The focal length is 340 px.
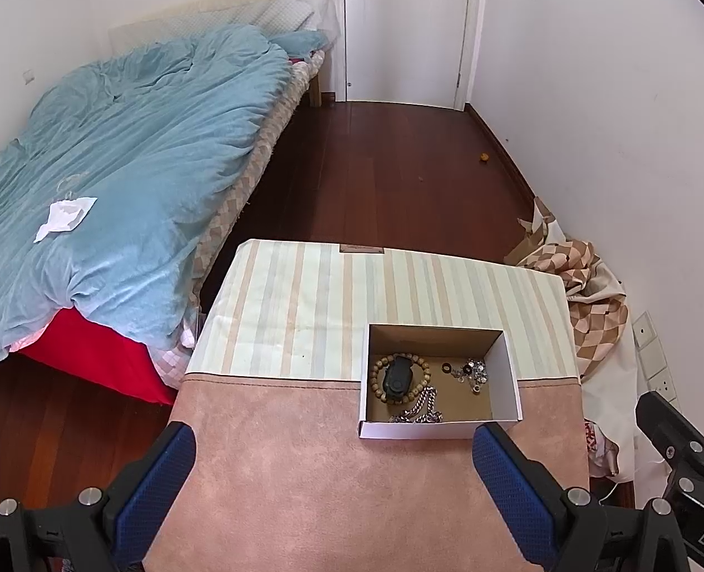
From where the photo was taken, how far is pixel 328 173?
5.100 feet

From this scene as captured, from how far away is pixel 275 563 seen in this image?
27.1 centimetres

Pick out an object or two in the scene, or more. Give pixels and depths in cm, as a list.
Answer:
- table (329,503): 32.2 cm

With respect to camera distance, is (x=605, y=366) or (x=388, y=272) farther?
(x=605, y=366)

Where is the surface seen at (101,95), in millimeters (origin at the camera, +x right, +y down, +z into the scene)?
(-1241, -1032, 1195)

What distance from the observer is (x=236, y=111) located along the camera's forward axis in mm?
734

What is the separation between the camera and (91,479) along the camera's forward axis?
63.4cm

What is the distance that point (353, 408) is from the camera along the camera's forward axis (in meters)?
0.40

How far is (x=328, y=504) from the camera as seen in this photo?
12.64 inches

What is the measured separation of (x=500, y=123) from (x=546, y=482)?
2.09 meters

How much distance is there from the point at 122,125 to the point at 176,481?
110.6 cm

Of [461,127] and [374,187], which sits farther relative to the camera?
[461,127]

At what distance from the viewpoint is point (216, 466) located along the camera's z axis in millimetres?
341

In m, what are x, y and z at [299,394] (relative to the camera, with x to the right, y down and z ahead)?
(-0.065, 0.135, 0.409)

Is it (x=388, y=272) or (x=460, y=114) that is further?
(x=460, y=114)

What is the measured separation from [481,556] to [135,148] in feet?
3.11

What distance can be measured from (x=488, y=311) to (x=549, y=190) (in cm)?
109.0

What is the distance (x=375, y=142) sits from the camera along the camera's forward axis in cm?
179.2
